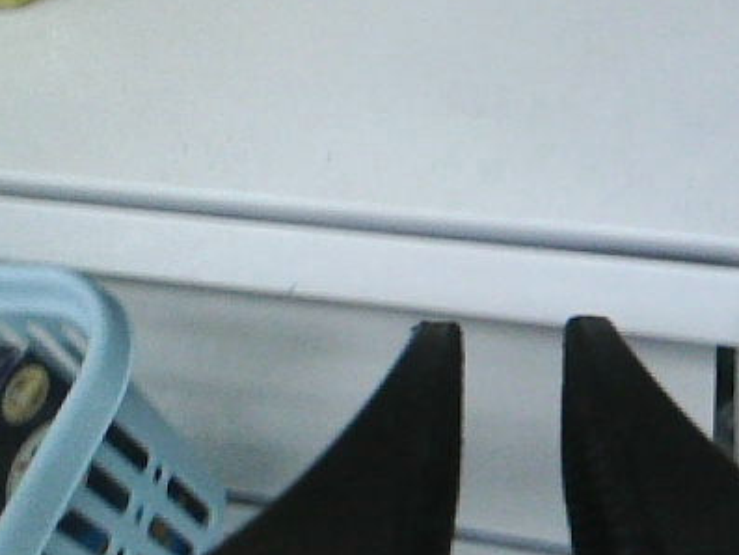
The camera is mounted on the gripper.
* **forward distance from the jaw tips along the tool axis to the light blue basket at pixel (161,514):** 19 cm
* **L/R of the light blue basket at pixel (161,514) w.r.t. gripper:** left
